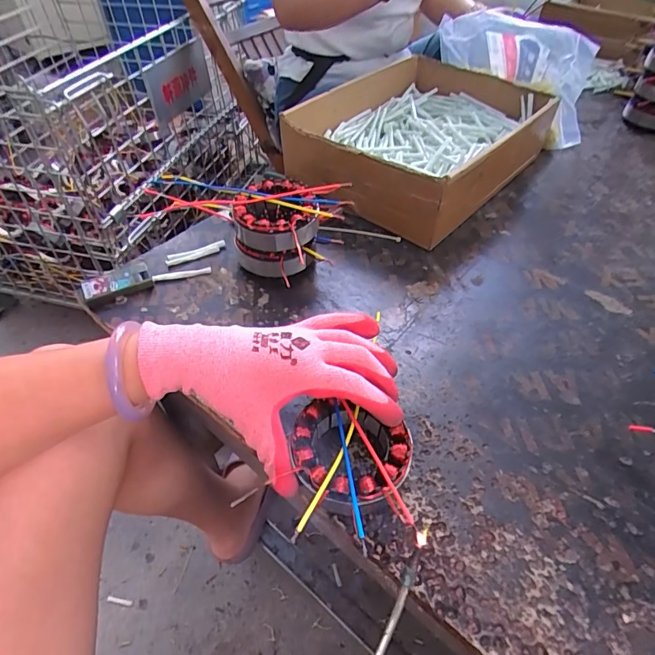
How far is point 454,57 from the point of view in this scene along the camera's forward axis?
2.284 feet

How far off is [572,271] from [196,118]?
3.677ft

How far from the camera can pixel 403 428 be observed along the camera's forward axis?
32.6cm

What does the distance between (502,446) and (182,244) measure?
0.396 metres

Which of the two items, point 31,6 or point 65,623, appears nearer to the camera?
point 65,623

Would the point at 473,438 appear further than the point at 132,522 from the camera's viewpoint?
No

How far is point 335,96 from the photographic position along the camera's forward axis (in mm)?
603

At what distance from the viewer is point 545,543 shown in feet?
1.008

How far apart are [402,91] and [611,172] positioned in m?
0.332

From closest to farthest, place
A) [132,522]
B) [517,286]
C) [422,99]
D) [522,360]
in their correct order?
1. [522,360]
2. [517,286]
3. [422,99]
4. [132,522]

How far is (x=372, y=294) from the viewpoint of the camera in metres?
0.471

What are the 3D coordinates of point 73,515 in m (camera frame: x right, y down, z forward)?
(-0.192, 0.143, 0.338)

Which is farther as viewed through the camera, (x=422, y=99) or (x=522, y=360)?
(x=422, y=99)

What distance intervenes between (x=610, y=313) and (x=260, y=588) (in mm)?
704

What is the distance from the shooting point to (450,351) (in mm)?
421

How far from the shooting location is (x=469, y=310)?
458 mm

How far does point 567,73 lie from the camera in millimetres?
597

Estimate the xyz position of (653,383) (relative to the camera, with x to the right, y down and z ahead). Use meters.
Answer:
(0.291, 0.050, 0.399)

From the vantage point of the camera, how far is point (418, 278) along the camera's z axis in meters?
0.487

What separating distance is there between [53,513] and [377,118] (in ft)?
2.036

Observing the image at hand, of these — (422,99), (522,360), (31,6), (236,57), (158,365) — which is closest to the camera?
(158,365)

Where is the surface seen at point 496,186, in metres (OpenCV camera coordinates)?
(0.220, -0.183, 0.579)

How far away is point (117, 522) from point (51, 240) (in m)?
0.617
